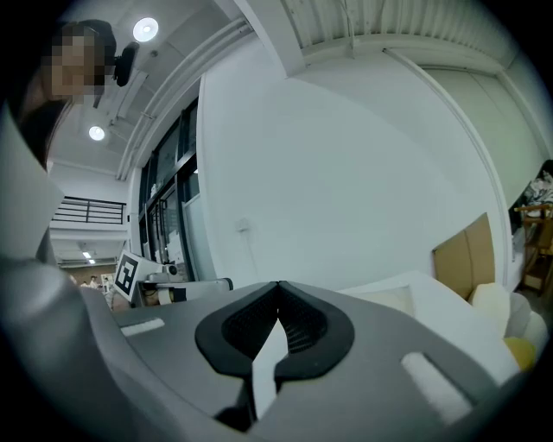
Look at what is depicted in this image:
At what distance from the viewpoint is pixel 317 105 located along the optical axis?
29.26 inches

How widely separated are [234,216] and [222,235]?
7.34 inches

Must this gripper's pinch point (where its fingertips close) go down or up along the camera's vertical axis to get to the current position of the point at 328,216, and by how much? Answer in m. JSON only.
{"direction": "up", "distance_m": 0.064}

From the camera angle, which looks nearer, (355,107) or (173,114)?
(355,107)

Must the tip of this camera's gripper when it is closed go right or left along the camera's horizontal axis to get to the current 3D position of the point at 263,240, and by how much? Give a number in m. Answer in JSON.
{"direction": "left", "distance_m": 0.088}

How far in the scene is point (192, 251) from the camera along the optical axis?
1.600m

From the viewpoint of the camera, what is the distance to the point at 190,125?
2149mm

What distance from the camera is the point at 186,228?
1656mm

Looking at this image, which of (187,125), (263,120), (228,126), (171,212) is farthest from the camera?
(187,125)

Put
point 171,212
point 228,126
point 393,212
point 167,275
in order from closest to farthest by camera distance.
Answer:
1. point 167,275
2. point 393,212
3. point 228,126
4. point 171,212

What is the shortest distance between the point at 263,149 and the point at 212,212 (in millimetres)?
647

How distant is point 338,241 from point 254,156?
80.0 centimetres

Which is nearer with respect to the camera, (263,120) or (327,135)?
(327,135)

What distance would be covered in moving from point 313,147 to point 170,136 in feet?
12.782

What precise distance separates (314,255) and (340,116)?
35.98 inches

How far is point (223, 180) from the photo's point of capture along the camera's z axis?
0.998 metres

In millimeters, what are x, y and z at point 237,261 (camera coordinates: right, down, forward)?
(-293, 311, 893)

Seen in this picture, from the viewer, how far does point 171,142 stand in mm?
2404

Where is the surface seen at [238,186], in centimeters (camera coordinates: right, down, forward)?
(-28.9, -23.3, 93.1)

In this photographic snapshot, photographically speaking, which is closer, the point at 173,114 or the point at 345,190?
the point at 345,190

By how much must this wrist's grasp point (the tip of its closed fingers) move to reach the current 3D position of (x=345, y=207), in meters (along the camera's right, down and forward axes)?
(0.371, -0.110, 0.550)

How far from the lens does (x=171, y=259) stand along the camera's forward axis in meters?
1.776

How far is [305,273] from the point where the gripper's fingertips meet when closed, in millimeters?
682

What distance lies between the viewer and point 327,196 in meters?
0.696

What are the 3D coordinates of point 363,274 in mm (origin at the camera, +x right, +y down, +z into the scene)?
(456, 299, 592)

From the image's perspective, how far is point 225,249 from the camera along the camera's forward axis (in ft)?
3.077

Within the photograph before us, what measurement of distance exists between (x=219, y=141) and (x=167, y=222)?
1852 millimetres
